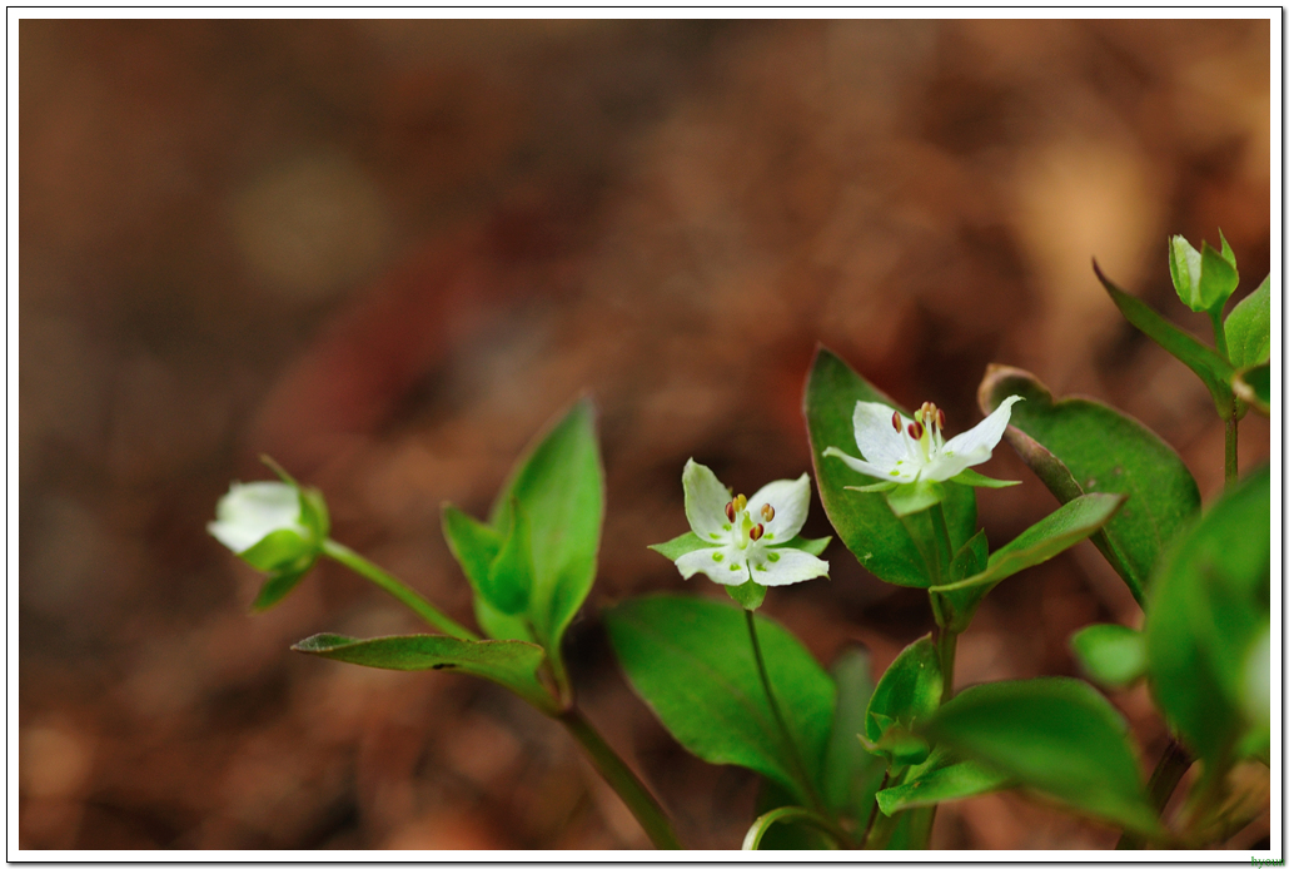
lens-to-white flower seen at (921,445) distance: 6.8 cm.
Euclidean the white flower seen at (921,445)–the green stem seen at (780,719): 2.3 cm.
